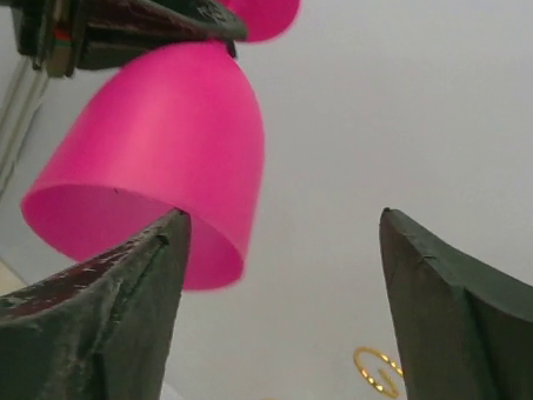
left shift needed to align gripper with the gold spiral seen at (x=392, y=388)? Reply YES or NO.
NO
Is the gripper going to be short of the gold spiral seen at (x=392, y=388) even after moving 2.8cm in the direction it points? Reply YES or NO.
YES
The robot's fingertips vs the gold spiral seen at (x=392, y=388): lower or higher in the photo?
higher
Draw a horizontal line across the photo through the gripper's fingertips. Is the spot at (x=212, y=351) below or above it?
below
